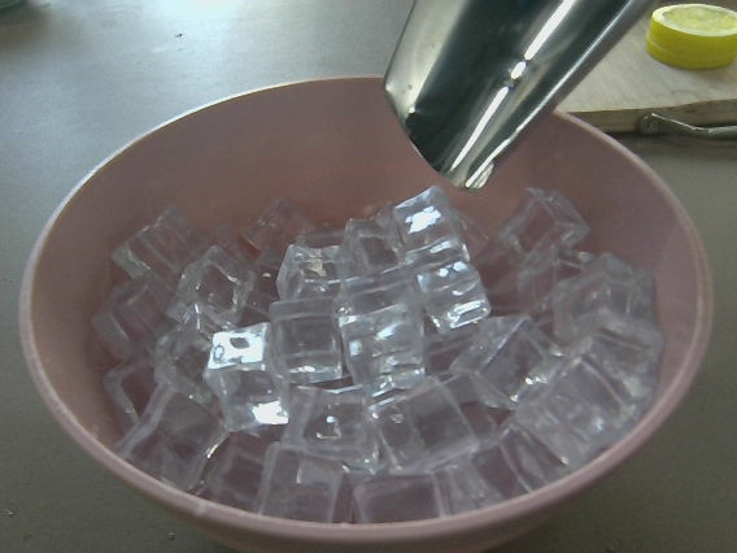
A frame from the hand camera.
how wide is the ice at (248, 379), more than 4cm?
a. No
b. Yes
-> a. No
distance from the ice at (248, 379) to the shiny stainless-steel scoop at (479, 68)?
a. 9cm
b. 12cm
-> b. 12cm
